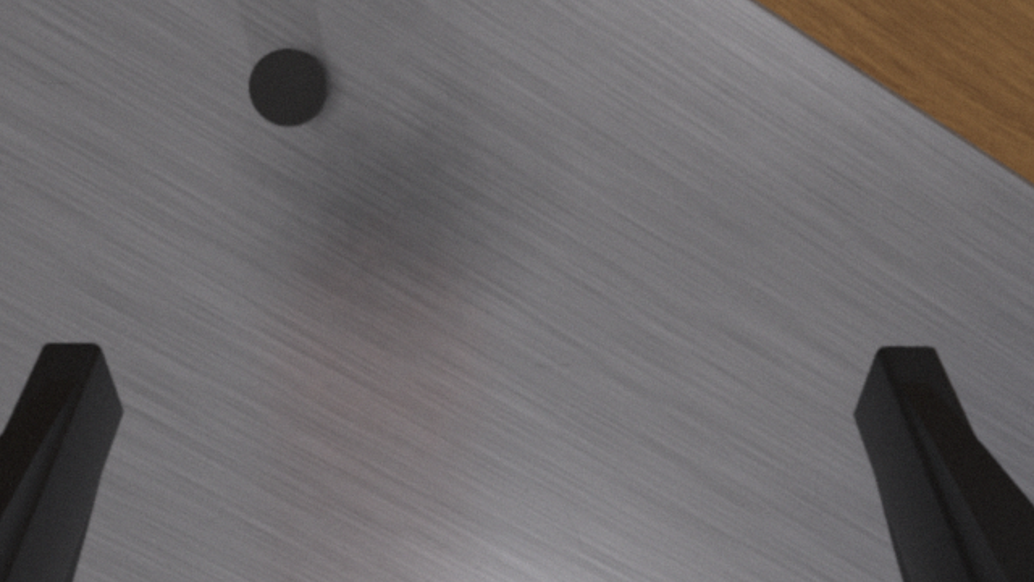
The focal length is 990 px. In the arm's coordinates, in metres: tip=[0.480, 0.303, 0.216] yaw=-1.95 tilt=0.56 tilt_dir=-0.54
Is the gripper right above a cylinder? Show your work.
Cylinder: at (290, 88)
Going straight down, the gripper lands at: (423, 179)
Offset right in the image ≈ -0.041 m
Offset up in the image ≈ 0.031 m
Image right, in the arm's axes = (cos(yaw), sin(yaw)) = (cos(-1.95), sin(-1.95)) = (-0.370, -0.929)
Image up, in the arm's axes = (-sin(yaw), cos(yaw)) = (0.929, -0.370)
Move = offset right × image right + offset up × image up = -0.041 × (-0.370, -0.929) + 0.031 × (0.929, -0.370) = (0.044, 0.027) m
Goal = tip + move = (0.480, 0.303) + (0.044, 0.027) = (0.524, 0.330) m
Distance to move = √(0.044² + 0.027²) = 0.052 m
Lined up (within 0.02 m)? 0.052 ≥ 0.02, so no
